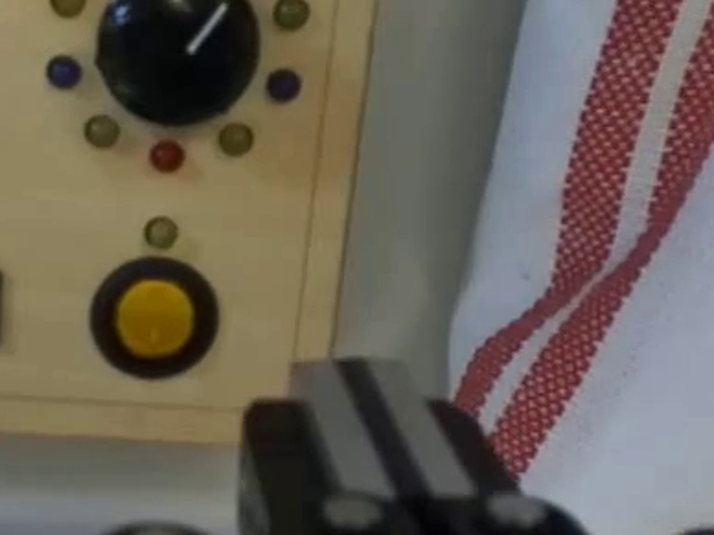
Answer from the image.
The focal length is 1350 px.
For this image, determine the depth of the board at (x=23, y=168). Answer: Approx. 0.227 metres
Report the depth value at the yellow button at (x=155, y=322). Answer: Approx. 0.236 metres
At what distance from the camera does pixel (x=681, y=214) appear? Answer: Approx. 0.231 metres
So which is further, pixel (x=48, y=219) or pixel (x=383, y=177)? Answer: Pixel (x=383, y=177)
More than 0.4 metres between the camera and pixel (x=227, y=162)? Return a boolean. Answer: False
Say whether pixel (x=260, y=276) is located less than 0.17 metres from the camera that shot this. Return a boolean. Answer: False
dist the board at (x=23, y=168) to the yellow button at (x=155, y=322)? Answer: Approx. 0.036 metres
